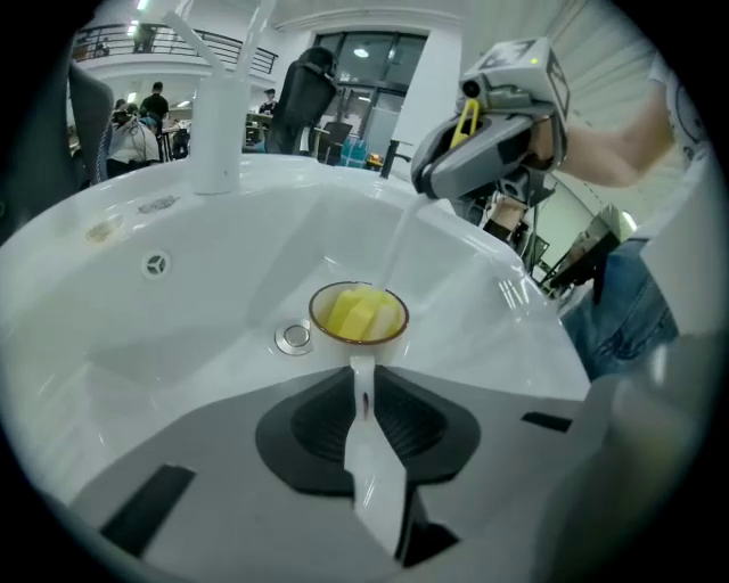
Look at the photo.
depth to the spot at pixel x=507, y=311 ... 15cm
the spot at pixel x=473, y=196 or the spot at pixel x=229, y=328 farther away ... the spot at pixel x=229, y=328
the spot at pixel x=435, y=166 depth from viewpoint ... 10cm
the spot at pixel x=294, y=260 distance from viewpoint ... 27cm
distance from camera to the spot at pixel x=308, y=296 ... 28cm
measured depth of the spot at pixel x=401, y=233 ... 12cm
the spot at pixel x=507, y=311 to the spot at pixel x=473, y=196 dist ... 13cm
